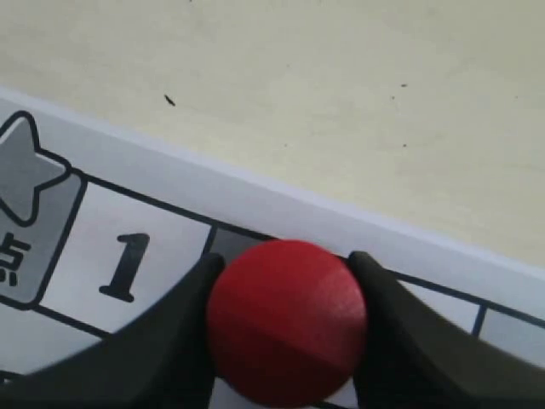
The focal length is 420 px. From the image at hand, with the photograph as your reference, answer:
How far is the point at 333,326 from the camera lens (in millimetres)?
93

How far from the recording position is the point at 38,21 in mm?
154

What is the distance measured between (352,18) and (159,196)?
9.3 cm

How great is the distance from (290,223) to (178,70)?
67 millimetres

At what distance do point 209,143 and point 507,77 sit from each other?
10.5cm

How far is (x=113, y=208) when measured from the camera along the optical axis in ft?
0.47

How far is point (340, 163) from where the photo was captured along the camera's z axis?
0.474ft

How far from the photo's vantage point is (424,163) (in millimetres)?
144

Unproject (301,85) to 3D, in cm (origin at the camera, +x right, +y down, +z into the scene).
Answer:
(1.1, -3.6, 14.8)

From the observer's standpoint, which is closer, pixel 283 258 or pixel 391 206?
pixel 283 258

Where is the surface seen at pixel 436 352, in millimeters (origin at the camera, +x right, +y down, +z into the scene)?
(27, 27, 68)

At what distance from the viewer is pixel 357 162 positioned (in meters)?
0.14

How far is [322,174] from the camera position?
0.14 m

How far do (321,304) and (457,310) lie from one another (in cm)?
6.7

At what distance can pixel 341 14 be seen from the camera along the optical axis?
5.95 inches

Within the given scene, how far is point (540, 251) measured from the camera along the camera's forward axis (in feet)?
0.46

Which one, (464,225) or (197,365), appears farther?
(464,225)

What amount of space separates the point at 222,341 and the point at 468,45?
0.421 ft

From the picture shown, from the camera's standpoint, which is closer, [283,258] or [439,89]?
[283,258]

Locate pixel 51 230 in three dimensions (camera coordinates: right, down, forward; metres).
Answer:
(-0.075, 0.015, 0.144)

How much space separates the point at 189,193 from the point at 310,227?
0.141 ft
